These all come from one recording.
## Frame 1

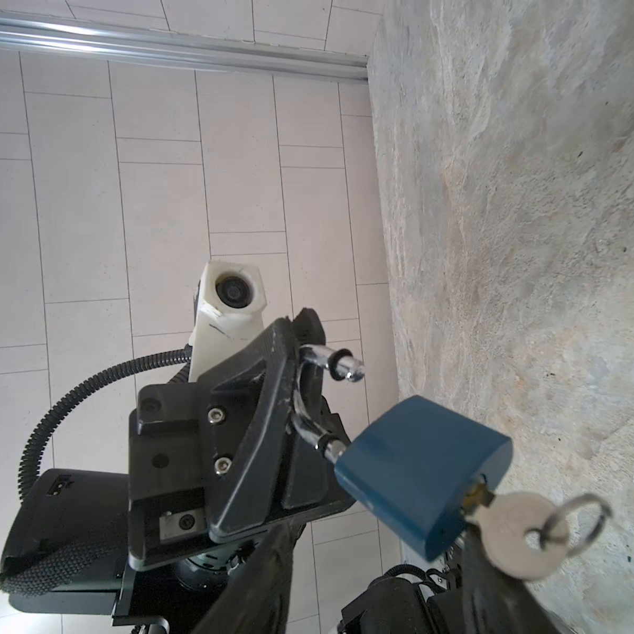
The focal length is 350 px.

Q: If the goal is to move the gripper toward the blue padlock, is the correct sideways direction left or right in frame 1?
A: right
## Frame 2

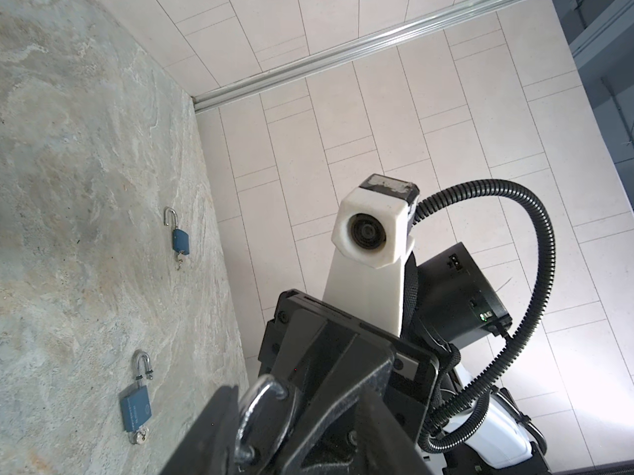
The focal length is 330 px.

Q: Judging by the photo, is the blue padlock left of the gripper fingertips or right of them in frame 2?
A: left
